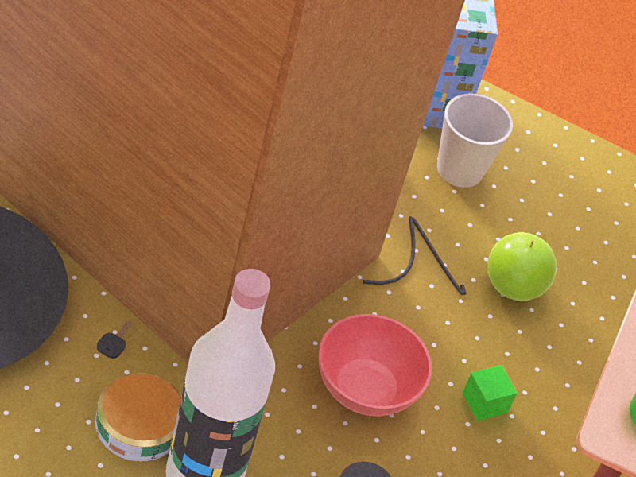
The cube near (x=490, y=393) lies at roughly 1.70 m from the camera.
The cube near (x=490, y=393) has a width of 0.05 m.
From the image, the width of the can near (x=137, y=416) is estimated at 0.08 m.
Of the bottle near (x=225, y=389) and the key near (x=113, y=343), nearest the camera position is the bottle.
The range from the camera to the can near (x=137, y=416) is 1.61 m.
